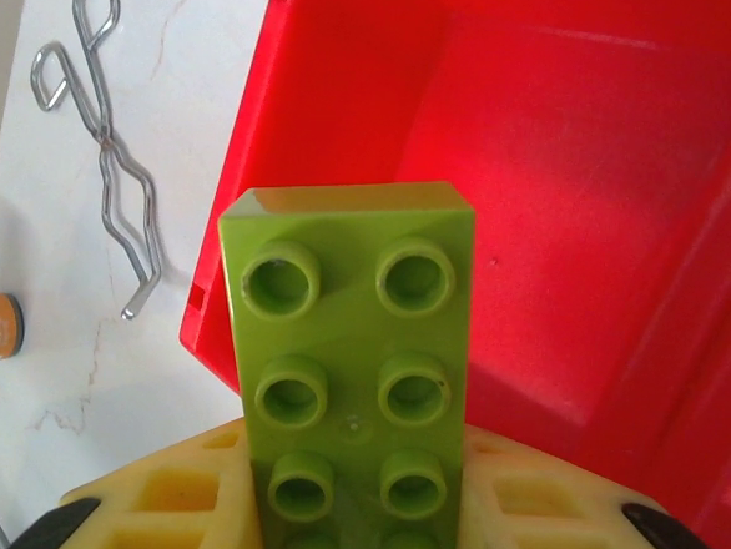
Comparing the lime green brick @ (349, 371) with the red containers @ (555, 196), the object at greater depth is the red containers.
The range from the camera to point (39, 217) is 354 millimetres.
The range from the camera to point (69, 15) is 326 millimetres.
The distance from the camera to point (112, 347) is 308 millimetres.
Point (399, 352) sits 65 millimetres from the camera.
